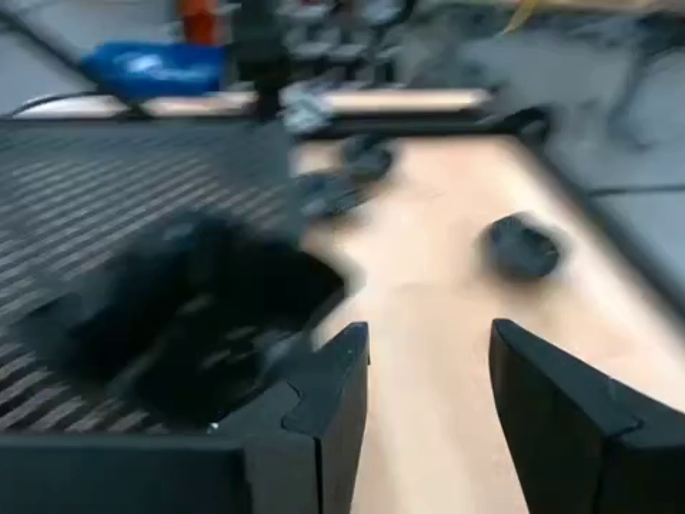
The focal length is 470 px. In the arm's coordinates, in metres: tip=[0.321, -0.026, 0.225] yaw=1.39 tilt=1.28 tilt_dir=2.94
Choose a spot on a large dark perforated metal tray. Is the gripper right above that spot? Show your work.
Large dark perforated metal tray: at (43, 192)
Where the gripper would land: (403, 492)
Offset right in the image: about -0.210 m
Offset up in the image: about 0.168 m
Image right, in the arm's axes = (cos(yaw), sin(yaw)) = (cos(1.39), sin(1.39)) = (0.180, 0.984)
Image up, in the arm's axes = (-sin(yaw), cos(yaw)) = (-0.984, 0.180)
Move = offset right * image right + offset up * image up = -0.210 * (0.180, 0.984) + 0.168 * (-0.984, 0.180) = (-0.203, -0.176) m
Goal = tip + move = (0.321, -0.026) + (-0.203, -0.176) = (0.118, -0.202) m
Length of the move = sqrt((-0.203)^2 + (-0.176)^2) = 0.269 m
Lined up (within 0.02 m)? 0.269 >= 0.02, so no
